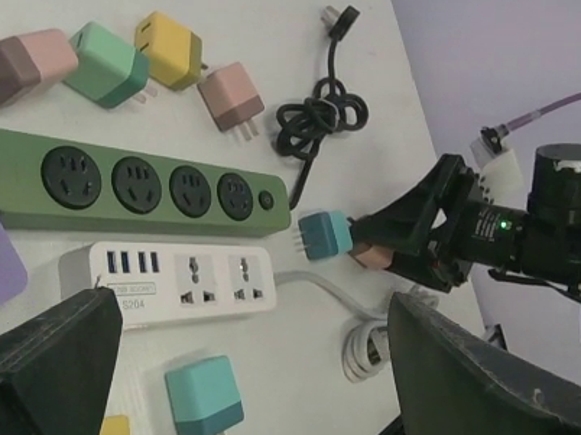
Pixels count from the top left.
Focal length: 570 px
sensor-to-spot at pixel [481, 350] distance (cm) = 9.9
Distance (the spot at pixel [237, 350], the spot at pixel [39, 64]) (cm) = 23.8
lens-to-spot at pixel [357, 390] distance (cm) = 53.2
the spot at pixel [516, 32] or the spot at pixel [166, 282] farther away = spot at pixel [516, 32]
